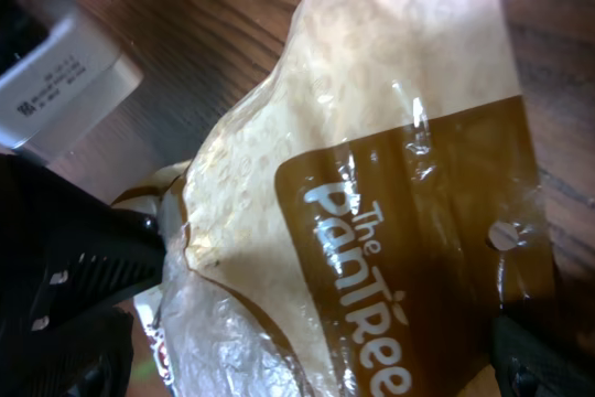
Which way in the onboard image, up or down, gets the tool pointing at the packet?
up

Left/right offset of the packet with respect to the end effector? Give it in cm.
right: 0.9 centimetres

